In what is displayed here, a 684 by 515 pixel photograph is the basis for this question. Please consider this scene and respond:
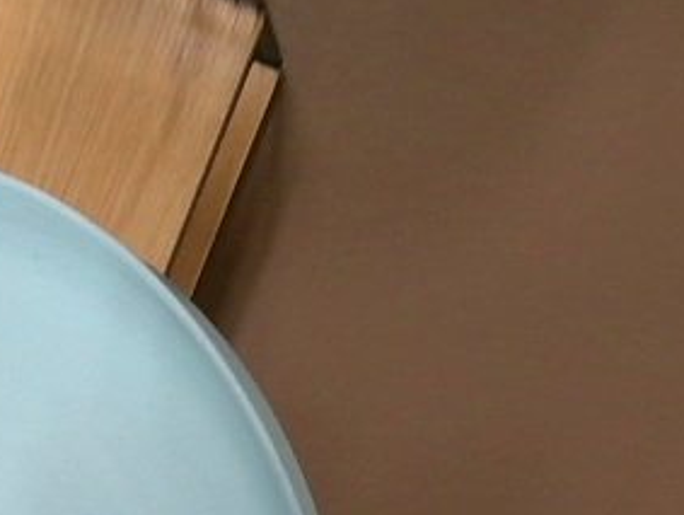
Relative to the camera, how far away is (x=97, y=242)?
161 mm

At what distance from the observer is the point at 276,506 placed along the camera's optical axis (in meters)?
0.16

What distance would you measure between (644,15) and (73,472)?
42.7 cm

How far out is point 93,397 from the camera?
0.558 feet

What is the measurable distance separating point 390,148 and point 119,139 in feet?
0.64

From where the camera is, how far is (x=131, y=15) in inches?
13.29

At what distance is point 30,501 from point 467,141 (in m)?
0.37

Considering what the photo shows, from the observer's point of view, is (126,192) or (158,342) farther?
(126,192)

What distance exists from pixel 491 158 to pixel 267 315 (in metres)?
0.15

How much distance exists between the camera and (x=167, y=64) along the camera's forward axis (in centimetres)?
33.9

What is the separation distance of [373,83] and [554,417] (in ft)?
0.69

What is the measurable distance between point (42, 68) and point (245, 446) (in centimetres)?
21.9

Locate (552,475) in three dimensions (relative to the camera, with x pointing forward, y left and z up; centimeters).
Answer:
(52.5, -12.1, -12.5)

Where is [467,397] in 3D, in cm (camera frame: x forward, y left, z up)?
(51.9, -7.1, -7.9)

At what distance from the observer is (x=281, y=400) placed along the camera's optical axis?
1.694ft

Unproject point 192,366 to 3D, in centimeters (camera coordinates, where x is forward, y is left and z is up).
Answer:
(16.3, 2.6, -1.9)

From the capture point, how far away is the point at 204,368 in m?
0.16

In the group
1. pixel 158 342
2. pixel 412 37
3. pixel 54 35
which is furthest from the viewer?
pixel 412 37

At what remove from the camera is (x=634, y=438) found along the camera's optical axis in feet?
1.72

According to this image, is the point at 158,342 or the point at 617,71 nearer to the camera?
the point at 158,342

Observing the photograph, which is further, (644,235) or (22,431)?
(644,235)

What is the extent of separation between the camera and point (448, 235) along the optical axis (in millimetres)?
510

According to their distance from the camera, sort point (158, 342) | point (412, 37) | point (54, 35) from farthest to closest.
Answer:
point (412, 37) → point (54, 35) → point (158, 342)
